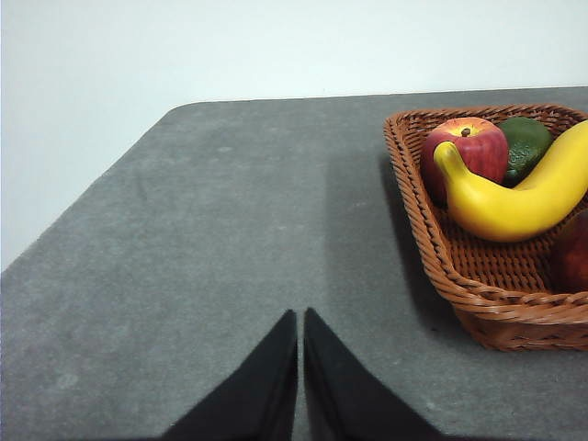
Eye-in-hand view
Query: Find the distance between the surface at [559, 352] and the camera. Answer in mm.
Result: 246 millimeters
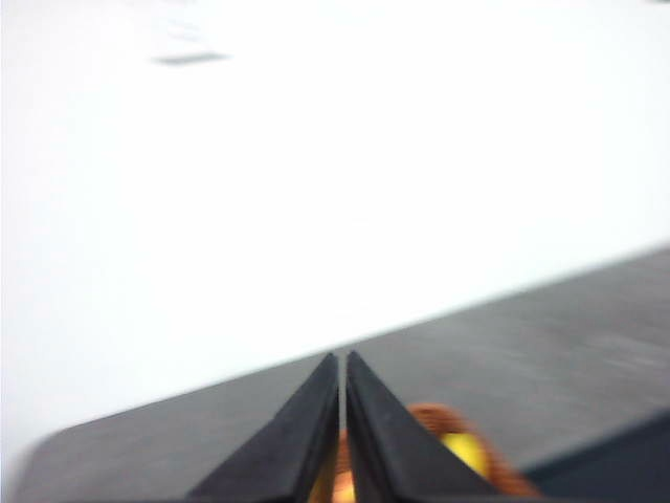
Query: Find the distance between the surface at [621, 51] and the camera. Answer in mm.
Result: 848 millimeters
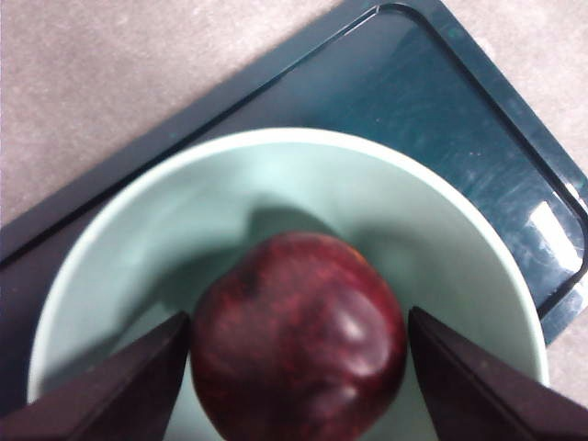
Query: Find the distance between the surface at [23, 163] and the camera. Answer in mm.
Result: 155 millimeters
